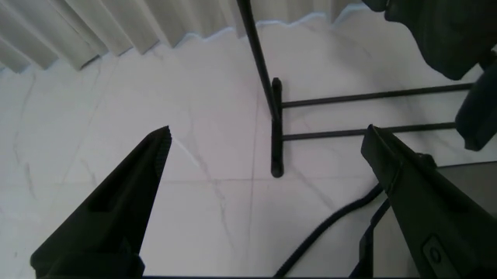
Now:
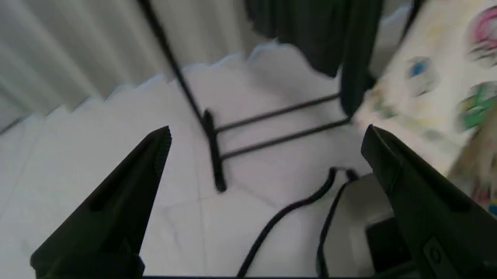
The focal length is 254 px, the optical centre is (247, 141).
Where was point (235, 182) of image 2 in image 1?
[293, 169]
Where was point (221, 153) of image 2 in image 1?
[284, 134]
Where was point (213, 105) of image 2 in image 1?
[283, 74]
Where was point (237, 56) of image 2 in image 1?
[322, 15]
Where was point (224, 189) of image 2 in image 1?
[281, 174]
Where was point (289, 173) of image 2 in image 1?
[357, 175]
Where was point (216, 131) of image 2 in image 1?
[282, 106]
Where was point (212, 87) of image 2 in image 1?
[287, 51]
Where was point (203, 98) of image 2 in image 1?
[275, 63]
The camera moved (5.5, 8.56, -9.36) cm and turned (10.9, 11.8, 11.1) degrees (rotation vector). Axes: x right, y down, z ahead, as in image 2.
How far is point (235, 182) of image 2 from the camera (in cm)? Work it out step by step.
Same point in image 1: (293, 169)
Lens distortion: small
Without the rotation = (293, 169) rotated by (-10.9, -11.8, -11.1) degrees = (250, 214)
Disparity in y = 214 - 182 = 32 px
Pixels from centre = 214 - 141 = 73 px
Depth = (focal length × move down - pixels from centre × move ahead) / disparity = (254 × 8.56 - 73 × (-9.36)) / 32 = (2174.24 - (-683.28)) / 32 = 2857.52 / 32 = 89.3 cm
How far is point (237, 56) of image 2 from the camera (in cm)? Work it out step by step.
Same point in image 1: (322, 15)
Lens distortion: small
Without the rotation = (322, 15) rotated by (-10.9, -11.8, -11.1) degrees = (246, 67)
Disparity in y = 67 - 56 = 11 px
Pixels from centre = 67 - 141 = -74 px
Depth = (focal length × move down - pixels from centre × move ahead) / disparity = (254 × 8.56 - (-74) × (-9.36)) / 11 = (2174.24 - 692.64) / 11 = 1481.6 / 11 = 134.7 cm
